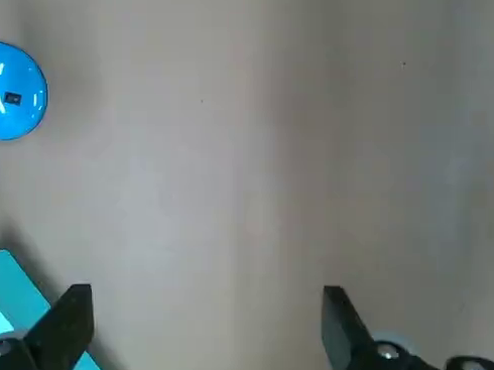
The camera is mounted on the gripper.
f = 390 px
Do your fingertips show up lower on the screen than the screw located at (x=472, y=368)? No.
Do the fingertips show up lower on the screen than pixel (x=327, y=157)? Yes.
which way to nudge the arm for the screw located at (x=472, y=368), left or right Pretty sure it's right.
